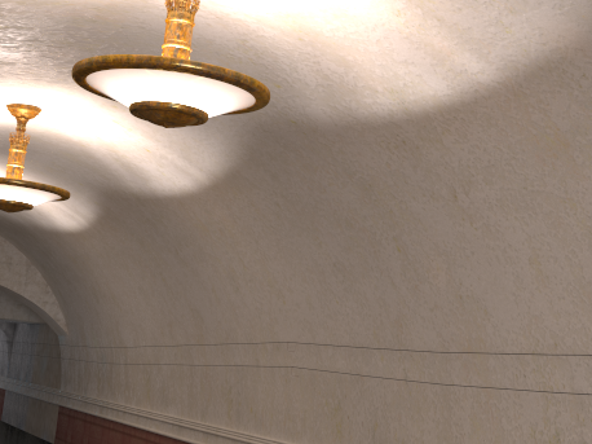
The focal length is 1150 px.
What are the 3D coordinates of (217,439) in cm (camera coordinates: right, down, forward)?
(-86, 240, 1289)

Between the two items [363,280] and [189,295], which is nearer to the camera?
[363,280]

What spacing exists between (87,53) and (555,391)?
405 centimetres

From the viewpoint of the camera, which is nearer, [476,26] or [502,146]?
[476,26]

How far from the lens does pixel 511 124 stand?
6.34m

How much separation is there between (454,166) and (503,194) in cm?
40

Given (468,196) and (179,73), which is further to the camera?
(468,196)

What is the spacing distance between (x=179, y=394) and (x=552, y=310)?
8.13 meters

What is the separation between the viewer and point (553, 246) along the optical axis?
22.0ft

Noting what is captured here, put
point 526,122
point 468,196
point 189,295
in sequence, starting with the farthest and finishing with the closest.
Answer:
point 189,295 > point 468,196 > point 526,122

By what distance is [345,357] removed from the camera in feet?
32.4

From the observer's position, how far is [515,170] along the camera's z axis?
261 inches

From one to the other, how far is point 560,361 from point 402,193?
5.33 feet

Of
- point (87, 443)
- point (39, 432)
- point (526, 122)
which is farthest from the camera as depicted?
point (39, 432)

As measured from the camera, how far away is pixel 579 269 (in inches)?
259

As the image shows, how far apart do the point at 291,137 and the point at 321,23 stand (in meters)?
1.99

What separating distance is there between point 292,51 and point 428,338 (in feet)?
8.35

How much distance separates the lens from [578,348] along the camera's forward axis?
22.4 ft

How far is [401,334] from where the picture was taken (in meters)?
8.86

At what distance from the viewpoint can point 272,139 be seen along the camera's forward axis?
875 cm

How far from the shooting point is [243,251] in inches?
438

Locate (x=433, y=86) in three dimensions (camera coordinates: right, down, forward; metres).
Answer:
(0.80, -0.79, 6.58)

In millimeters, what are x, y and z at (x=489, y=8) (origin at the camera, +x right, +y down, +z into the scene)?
(955, -1053, 5580)
